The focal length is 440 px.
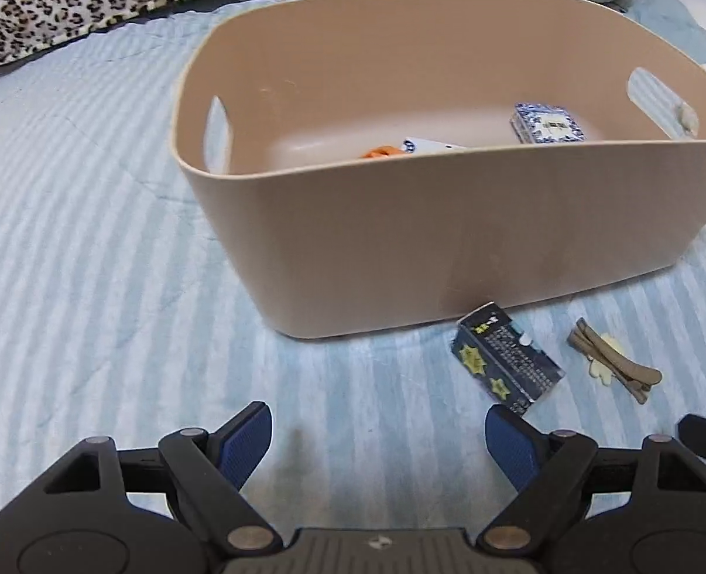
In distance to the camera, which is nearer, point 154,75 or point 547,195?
point 547,195

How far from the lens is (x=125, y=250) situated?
0.261m

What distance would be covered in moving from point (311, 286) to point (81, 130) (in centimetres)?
35.2

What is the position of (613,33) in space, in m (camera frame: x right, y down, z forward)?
(0.192, -0.195, 0.246)

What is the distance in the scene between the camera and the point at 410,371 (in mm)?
207

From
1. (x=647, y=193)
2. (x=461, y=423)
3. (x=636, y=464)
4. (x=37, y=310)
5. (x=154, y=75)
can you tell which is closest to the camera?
(x=636, y=464)

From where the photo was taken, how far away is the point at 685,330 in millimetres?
208

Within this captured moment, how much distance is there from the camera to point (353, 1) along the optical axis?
9.81 inches

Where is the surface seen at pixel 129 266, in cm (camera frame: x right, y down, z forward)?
(-14.2, -1.4, 25.2)

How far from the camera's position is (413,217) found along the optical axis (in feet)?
0.473

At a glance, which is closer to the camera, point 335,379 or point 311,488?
point 311,488

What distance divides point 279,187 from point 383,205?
3.3 centimetres

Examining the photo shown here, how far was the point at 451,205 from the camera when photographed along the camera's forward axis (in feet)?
0.464

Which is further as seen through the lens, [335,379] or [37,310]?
[37,310]

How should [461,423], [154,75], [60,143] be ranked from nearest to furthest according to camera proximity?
[461,423]
[60,143]
[154,75]

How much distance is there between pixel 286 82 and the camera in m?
0.287

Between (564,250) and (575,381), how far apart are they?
2.75 inches

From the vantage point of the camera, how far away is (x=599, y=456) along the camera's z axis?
81 mm

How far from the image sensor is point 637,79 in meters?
0.390

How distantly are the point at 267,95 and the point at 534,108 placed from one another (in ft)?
0.681

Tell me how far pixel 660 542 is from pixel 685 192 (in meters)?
0.175

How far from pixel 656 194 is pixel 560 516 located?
15.5 centimetres

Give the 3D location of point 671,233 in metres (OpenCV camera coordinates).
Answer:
(0.169, -0.031, 0.187)
